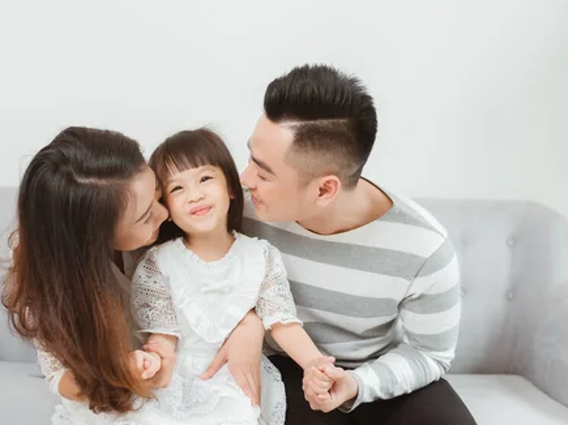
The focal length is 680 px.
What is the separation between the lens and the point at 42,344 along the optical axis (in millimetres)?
1356

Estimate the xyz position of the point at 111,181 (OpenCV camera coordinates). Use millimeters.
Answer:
(-337, -60, 1323)

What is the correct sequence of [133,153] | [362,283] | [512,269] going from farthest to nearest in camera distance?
1. [512,269]
2. [362,283]
3. [133,153]

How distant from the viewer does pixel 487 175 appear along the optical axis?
2355 mm

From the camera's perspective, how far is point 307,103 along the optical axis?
1481 millimetres

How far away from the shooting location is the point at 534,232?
2.07 m

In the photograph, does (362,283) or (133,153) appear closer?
(133,153)

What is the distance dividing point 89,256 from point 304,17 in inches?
47.2

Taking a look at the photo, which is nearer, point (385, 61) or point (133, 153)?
point (133, 153)

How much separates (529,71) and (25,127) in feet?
5.46

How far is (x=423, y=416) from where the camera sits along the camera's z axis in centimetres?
155

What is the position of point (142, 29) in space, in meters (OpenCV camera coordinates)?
(-0.45, -0.58, 2.15)

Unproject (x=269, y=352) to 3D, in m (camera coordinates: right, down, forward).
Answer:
(-0.04, 0.36, 1.75)

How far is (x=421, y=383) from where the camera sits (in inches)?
63.5

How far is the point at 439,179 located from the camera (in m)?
2.33

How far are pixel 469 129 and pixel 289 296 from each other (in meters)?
1.05

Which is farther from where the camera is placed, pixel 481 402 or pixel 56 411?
pixel 481 402

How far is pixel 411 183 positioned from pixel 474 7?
0.60 meters

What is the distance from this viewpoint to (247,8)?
7.10ft

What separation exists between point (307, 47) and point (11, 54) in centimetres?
95

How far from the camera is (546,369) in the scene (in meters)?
1.92

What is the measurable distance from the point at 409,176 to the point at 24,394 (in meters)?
1.36

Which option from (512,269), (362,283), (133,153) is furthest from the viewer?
(512,269)
